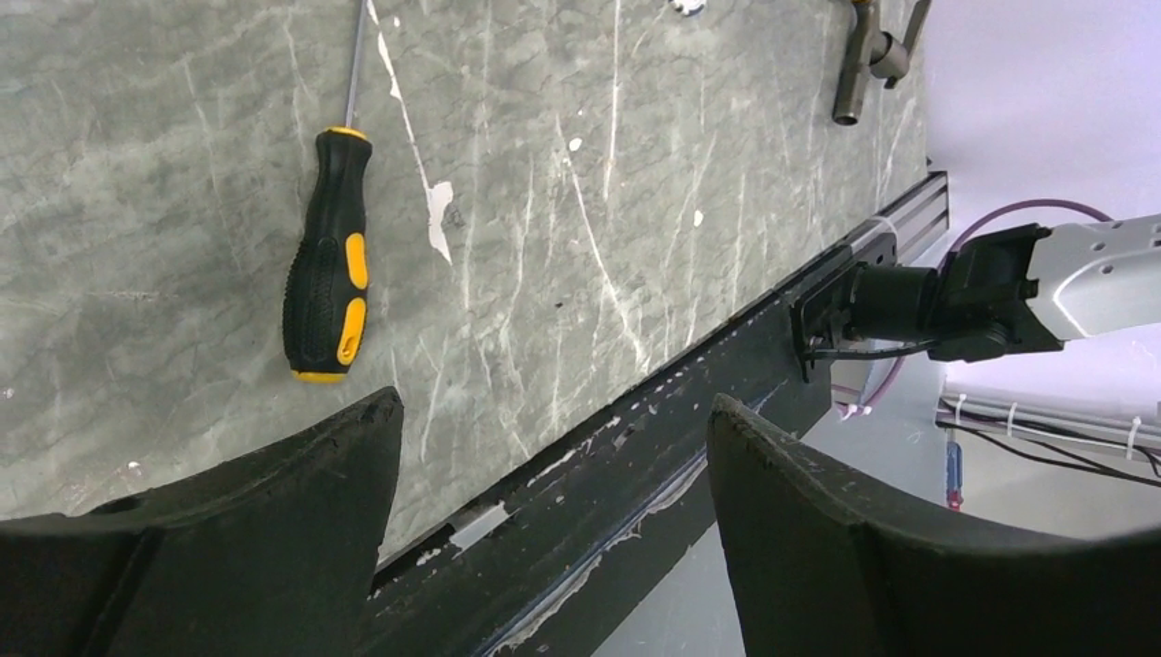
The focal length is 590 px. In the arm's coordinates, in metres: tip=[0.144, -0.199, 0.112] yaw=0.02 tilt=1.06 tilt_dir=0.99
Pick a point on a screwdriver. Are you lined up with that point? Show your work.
Screwdriver: pixel (325, 304)
Where the gripper would land if lowered vertically: (367, 359)
Gap right in the image ≈ -0.026 m
Gap up in the image ≈ 0.023 m
Image right, in the arm's axes = (cos(yaw), sin(yaw)) = (cos(0.02), sin(0.02)) = (1.000, 0.020)
Image up, in the arm's axes = (-sin(yaw), cos(yaw)) = (-0.020, 1.000)
Move = gap right × image right + gap up × image up = -0.026 × (1.000, 0.020) + 0.023 × (-0.020, 1.000) = (-0.026, 0.022) m
New position = tip + move = (0.144, -0.199) + (-0.026, 0.022) = (0.118, -0.177) m
Distance to move = √((-0.026)² + 0.022²) = 0.034 m
Lined up (within 0.02 m)? 0.034 ≥ 0.02, so no
